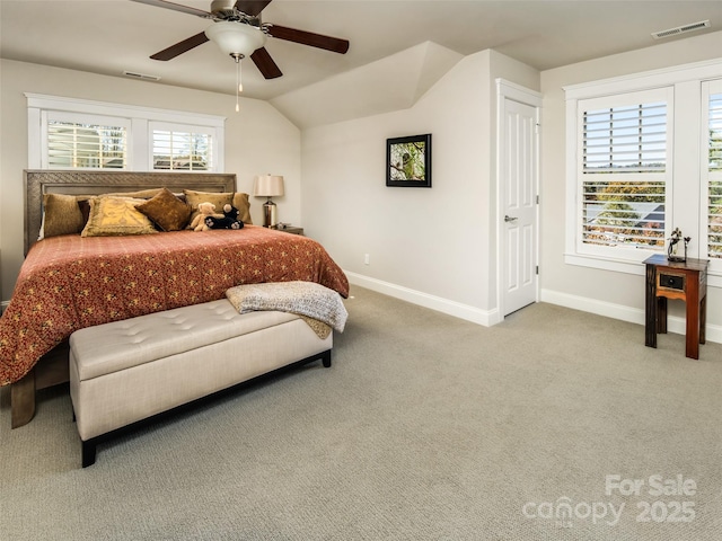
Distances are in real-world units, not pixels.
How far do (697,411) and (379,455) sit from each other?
1.79m

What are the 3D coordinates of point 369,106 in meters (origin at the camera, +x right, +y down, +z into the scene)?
(0.09, -1.82, 4.71)

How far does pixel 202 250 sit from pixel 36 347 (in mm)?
1060

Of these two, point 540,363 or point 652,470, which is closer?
point 652,470

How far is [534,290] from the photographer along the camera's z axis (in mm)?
4484

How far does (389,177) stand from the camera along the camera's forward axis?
465 centimetres

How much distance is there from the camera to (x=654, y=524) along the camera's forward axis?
1563 mm

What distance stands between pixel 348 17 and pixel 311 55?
93 cm

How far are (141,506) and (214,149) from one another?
14.8 ft

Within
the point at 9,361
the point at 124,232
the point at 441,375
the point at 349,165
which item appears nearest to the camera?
the point at 9,361

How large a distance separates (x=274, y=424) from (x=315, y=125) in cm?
446

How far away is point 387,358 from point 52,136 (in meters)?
4.04

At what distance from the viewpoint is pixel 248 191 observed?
567cm

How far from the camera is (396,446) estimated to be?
2049 mm

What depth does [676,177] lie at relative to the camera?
137 inches

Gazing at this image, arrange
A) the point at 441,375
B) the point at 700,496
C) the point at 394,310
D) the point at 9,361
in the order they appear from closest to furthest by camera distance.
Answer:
the point at 700,496 → the point at 9,361 → the point at 441,375 → the point at 394,310

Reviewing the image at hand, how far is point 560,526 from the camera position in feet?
5.11

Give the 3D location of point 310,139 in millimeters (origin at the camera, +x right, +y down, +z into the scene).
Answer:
(-699, -1829, 5918)

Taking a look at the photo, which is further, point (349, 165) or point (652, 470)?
point (349, 165)

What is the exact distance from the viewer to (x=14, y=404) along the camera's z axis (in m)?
2.21

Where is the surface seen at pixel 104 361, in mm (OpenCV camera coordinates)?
(-1173, 415, 1943)

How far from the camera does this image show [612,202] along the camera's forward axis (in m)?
3.90
